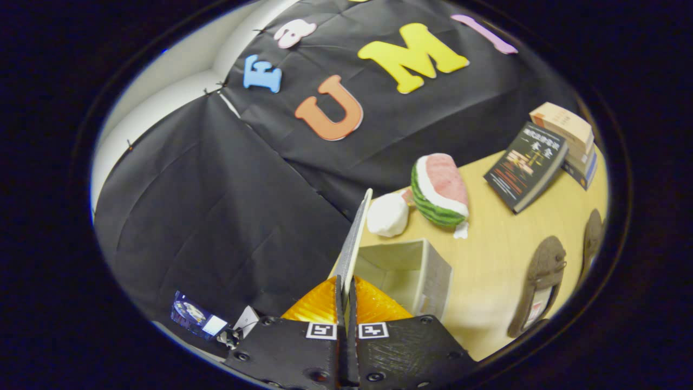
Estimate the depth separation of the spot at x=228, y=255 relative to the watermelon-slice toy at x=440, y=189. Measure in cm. 31.7
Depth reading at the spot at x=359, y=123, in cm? 70.6
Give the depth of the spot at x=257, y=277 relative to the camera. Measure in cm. 77.4
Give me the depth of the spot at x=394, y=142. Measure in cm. 70.9
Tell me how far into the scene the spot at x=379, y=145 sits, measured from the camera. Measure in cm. 74.5
